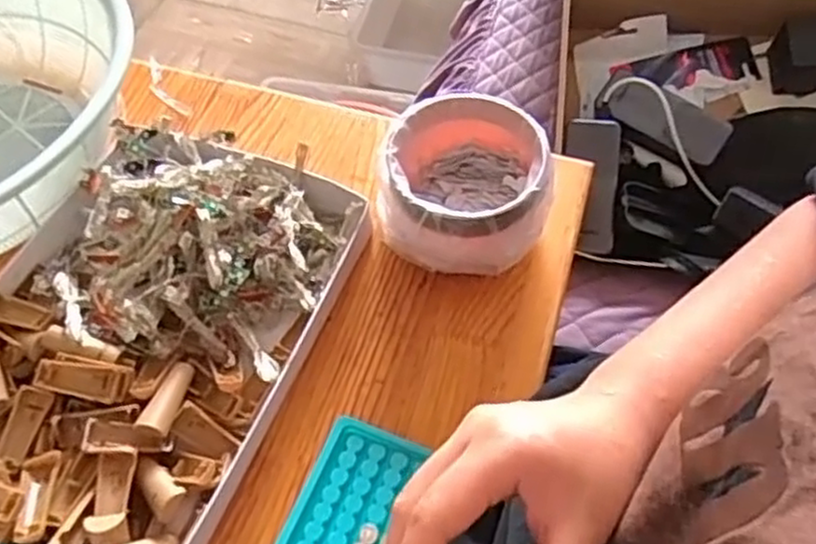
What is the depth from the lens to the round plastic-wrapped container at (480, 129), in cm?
56.0
